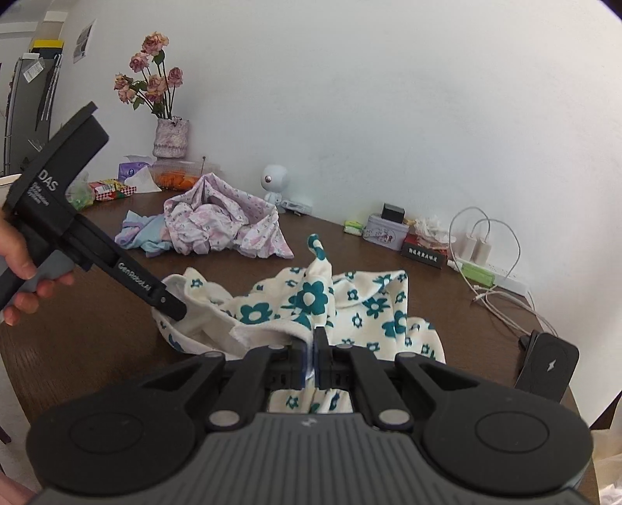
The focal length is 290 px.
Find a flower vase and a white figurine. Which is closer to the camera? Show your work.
Flower vase: at (171, 132), depth ≈ 86.0 cm
White figurine: at (275, 181), depth ≈ 74.0 cm
Compare the depths: 74.0 < 86.0
Closer: white figurine
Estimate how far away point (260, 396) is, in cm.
6.8
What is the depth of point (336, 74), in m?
0.676
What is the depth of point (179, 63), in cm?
88.1
